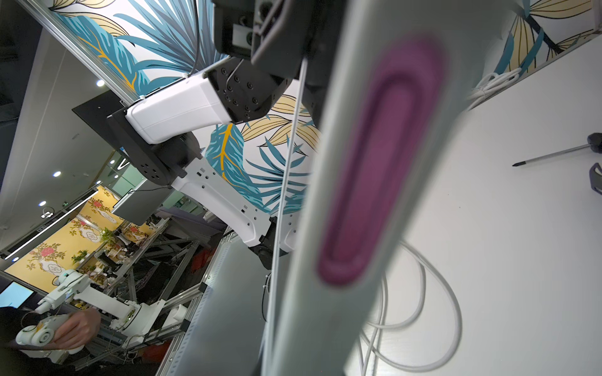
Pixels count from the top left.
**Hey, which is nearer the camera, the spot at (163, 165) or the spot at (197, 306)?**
The spot at (163, 165)

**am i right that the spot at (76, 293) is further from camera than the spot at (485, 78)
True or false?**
True

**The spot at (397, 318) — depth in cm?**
31.4 cm

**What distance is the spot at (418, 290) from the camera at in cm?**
31.8 cm

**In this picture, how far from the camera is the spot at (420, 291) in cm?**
31.6 cm

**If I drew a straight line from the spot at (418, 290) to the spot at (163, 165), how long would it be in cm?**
44.1 cm

